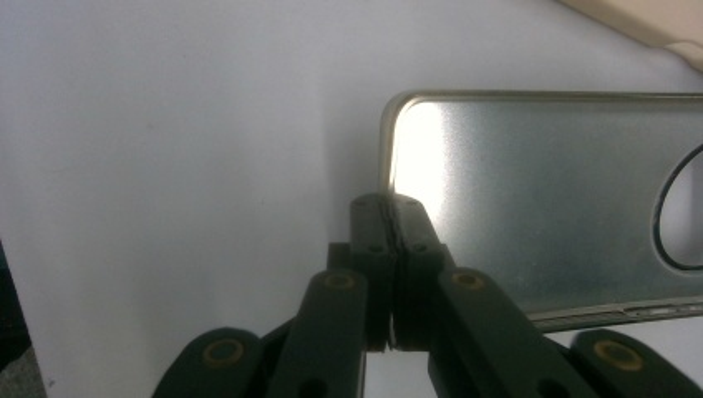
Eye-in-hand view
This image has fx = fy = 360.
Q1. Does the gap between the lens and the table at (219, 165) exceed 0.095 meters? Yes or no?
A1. yes

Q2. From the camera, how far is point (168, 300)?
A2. 0.132 meters

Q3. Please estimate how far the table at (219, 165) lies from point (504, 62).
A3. 0.112 meters

